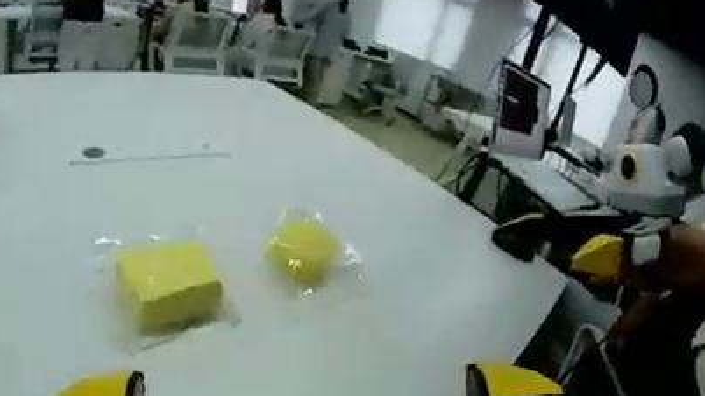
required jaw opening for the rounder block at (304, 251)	0.075 m.
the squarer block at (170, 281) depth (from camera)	0.310 m.
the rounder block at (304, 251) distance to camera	0.416 m.
